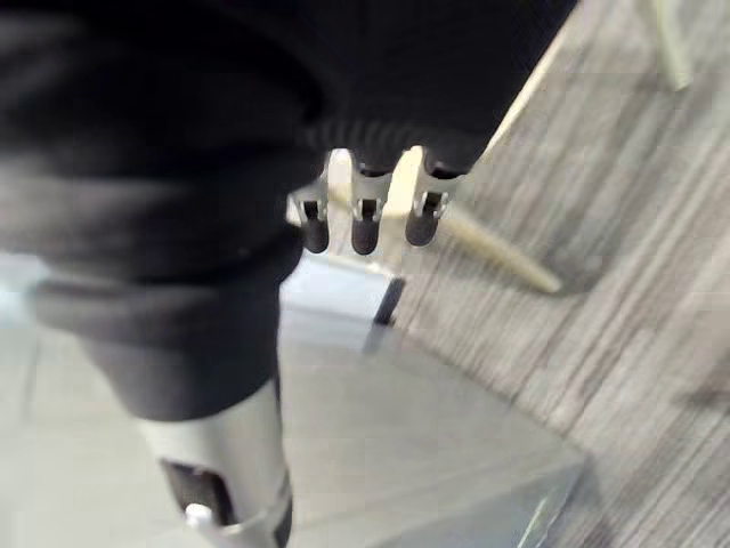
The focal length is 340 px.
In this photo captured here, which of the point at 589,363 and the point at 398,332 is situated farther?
the point at 398,332

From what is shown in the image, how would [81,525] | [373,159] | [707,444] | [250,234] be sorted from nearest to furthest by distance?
[250,234] < [373,159] < [81,525] < [707,444]

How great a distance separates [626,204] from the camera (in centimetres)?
56.5

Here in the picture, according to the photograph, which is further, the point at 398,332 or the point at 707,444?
the point at 398,332

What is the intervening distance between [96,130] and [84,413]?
1.301ft

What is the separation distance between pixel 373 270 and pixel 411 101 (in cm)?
87.4

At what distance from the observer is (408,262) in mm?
906

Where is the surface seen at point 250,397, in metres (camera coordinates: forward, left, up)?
(0.061, 0.018, -0.019)

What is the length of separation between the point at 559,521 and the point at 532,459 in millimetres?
124

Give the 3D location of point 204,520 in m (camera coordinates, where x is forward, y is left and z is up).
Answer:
(0.064, 0.028, -0.043)

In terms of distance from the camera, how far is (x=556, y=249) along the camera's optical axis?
63.7 cm

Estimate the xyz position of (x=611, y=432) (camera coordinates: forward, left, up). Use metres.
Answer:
(0.529, -0.397, -0.221)

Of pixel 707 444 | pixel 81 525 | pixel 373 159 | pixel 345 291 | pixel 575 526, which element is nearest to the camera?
pixel 373 159

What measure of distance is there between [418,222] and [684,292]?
0.55 m

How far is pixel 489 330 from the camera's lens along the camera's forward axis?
27.83 inches

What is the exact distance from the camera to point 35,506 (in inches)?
9.31

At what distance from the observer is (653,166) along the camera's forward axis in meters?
0.55

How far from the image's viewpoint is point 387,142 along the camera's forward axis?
71mm

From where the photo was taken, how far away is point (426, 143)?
75mm

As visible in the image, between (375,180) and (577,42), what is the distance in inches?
31.63

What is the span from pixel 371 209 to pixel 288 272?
0.10 meters

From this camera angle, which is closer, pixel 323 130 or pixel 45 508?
pixel 323 130

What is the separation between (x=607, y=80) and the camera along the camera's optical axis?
2.010 feet
